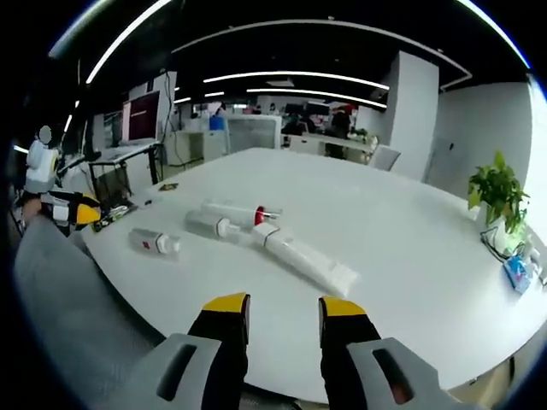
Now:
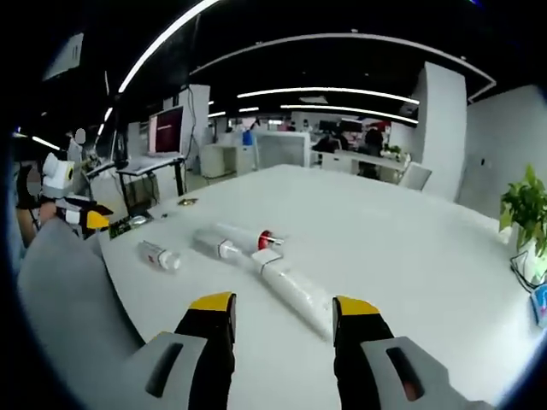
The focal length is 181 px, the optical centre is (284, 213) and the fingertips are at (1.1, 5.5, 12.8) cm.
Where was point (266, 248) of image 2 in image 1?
[263, 222]
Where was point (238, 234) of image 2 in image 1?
[234, 212]
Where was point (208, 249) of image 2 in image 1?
[204, 229]
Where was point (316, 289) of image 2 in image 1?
[319, 255]
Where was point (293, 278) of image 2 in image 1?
[297, 247]
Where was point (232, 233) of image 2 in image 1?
[226, 211]
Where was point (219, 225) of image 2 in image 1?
[211, 205]
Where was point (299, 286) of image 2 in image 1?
[304, 254]
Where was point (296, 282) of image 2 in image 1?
[300, 250]
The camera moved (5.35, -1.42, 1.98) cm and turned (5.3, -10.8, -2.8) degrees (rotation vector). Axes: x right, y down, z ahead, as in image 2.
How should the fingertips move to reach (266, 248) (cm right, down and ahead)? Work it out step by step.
Same point in image 1: (263, 222)
Lens distortion: small
Corrected for the turn = (263, 222) rotated by (-5.3, 10.8, 2.8) degrees = (296, 239)
Parallax in x = 296 - 266 = 30 px
Pixels from centre = 296 - 284 = 12 px
Depth = (focal length · move right - pixels from centre · move ahead) / parallax = (181 · 5.35 - 12 · 1.98) / 30 = (968.35 - 23.76) / 30 = 944.59 / 30 = 31.5 cm
Right of the camera ≈ -3.3 cm
Down from the camera ≈ 6.2 cm
Offset = (right, down, depth) - fingertips = (-3.3, 6.2, 31.5) - (1.1, 5.5, 12.8) = (-4.4, 0.7, 18.7) cm
Between the fingers? no
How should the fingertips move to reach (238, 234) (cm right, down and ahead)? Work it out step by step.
Same point in image 1: (234, 212)
Lens distortion: small
Corrected for the turn = (234, 212) rotated by (-5.3, 10.8, 2.8) degrees = (269, 227)
Parallax in x = 269 - 238 = 31 px
Pixels from centre = 269 - 284 = -15 px
Depth = (focal length · move right - pixels from centre · move ahead) / parallax = (181 · 5.35 - (-15) · 1.98) / 31 = (968.35 - (-29.7)) / 31 = 998.05 / 31 = 32.2 cm
Right of the camera ≈ -8.4 cm
Down from the camera ≈ 3.9 cm
Offset = (right, down, depth) - fingertips = (-8.4, 3.9, 32.2) - (1.1, 5.5, 12.8) = (-9.5, -1.6, 19.4) cm
Between the fingers? no
